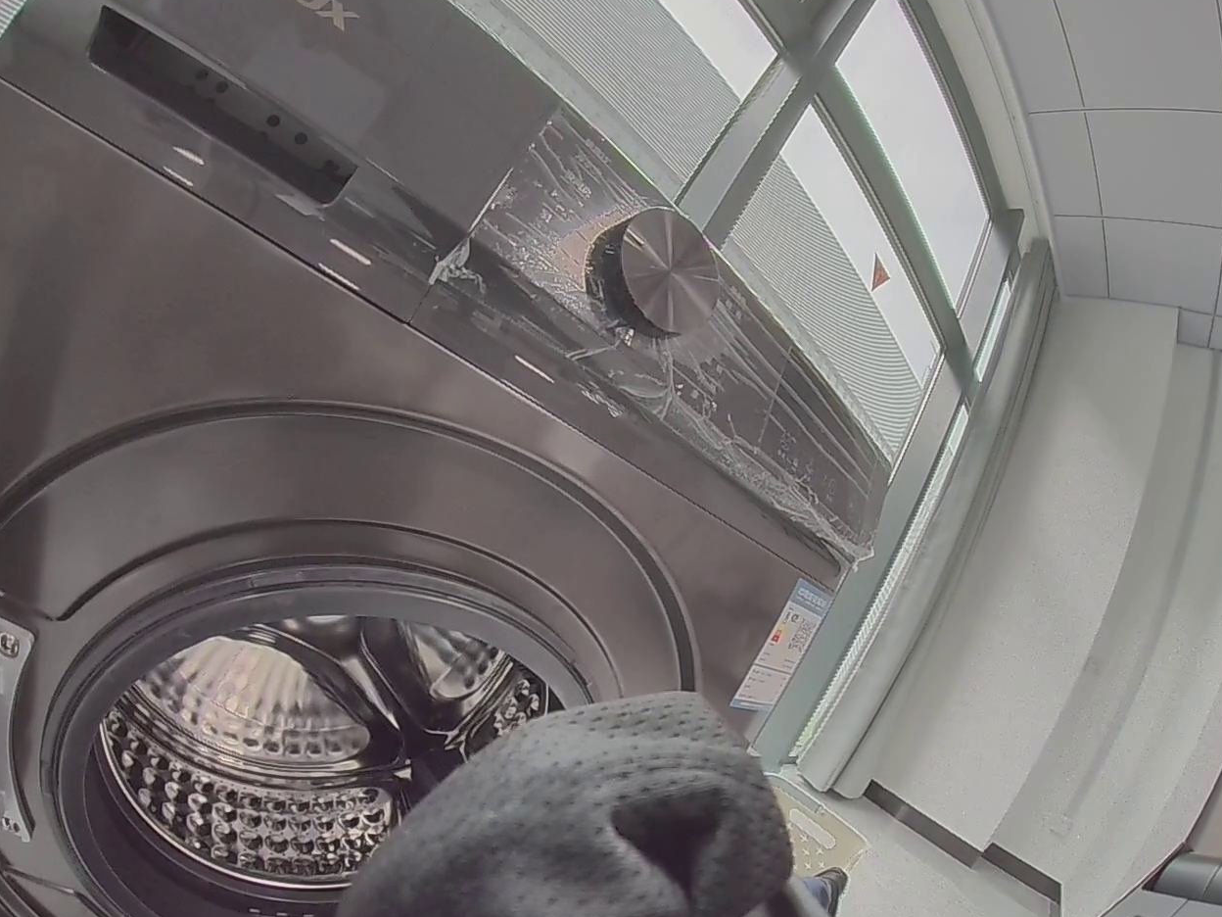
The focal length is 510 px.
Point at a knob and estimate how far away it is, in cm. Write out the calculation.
Pixel: (651, 266)
Opposite edges: (626, 222), (691, 331)
Span in the image = sqrt((691 - 626)^2 + (331 - 222)^2) = 127 px
True span ≈ 5.7 cm
Depth = focal length * true span / span in the image = 510 * 5.7 / 127 = 22.9 cm
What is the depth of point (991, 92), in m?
1.475
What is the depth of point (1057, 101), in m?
1.330
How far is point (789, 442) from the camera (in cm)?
31.0
